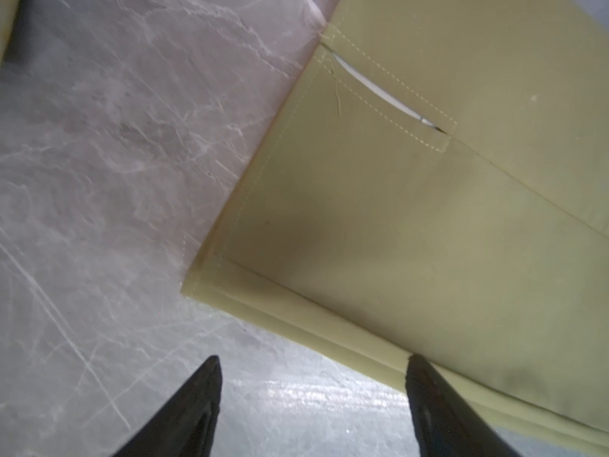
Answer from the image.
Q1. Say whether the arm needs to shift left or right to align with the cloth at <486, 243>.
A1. right

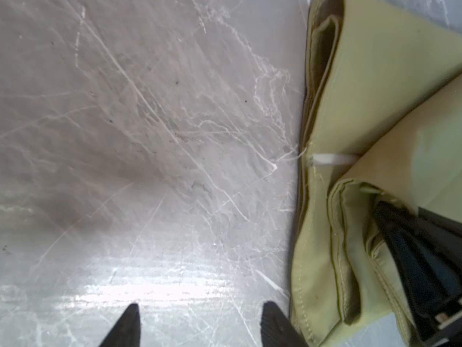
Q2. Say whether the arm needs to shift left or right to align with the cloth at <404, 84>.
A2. right

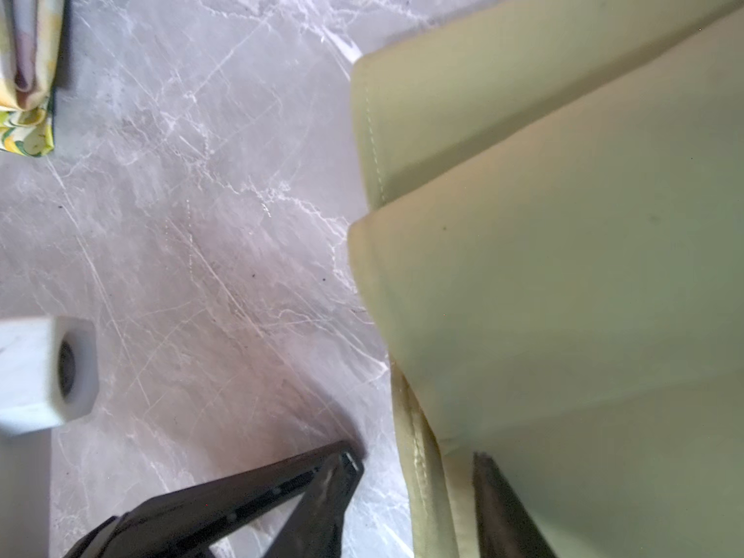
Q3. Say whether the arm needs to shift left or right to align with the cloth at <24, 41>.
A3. left

